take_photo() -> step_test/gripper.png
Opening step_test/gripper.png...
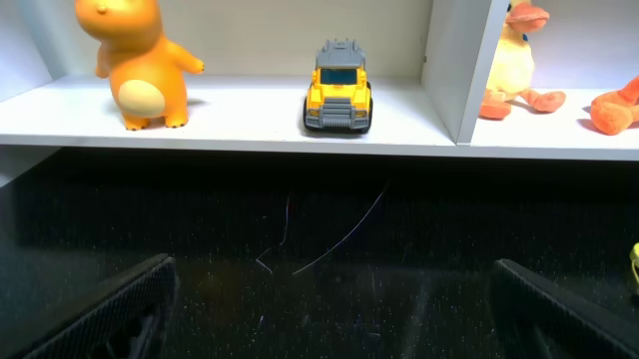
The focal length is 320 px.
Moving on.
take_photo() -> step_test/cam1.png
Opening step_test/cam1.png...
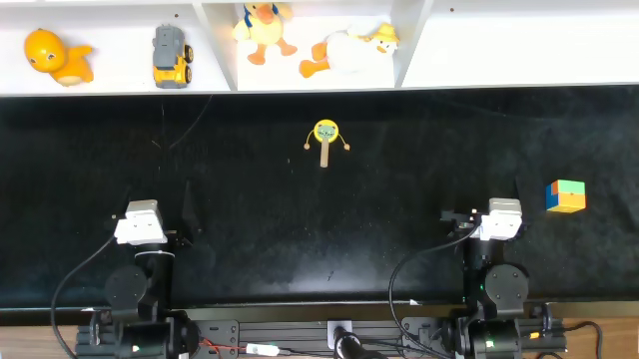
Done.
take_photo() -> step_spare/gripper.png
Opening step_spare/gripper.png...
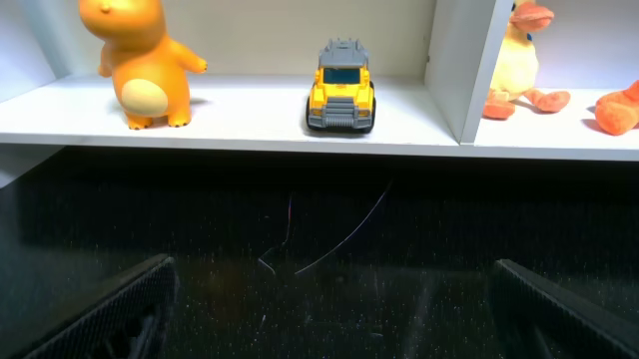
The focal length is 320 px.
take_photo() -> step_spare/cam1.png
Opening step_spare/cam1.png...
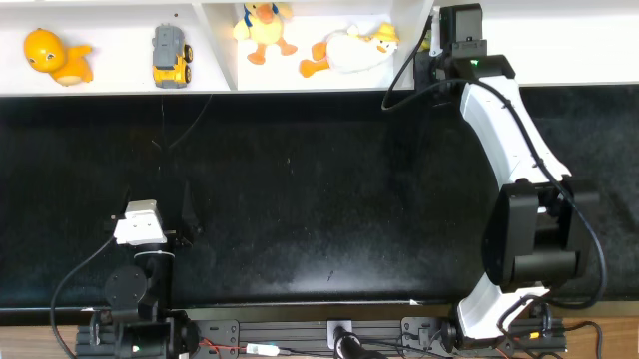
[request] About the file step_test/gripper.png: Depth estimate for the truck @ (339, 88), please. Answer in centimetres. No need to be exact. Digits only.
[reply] 28
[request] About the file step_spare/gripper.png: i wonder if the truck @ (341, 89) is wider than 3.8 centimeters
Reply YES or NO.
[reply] YES
